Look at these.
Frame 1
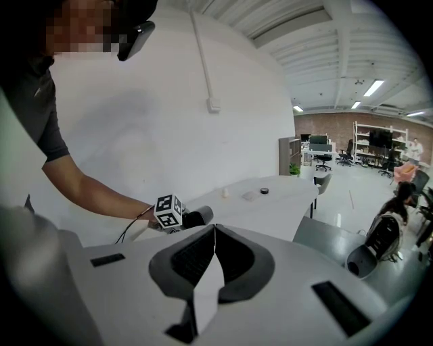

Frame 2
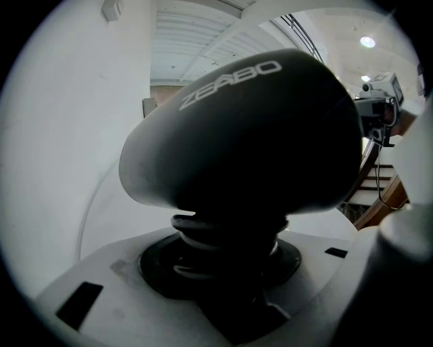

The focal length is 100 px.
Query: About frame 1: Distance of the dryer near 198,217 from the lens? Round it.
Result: 34 cm
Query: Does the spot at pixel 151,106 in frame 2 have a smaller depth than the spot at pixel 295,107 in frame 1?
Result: yes
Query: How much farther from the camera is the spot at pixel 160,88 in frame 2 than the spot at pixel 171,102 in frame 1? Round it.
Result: 309 cm
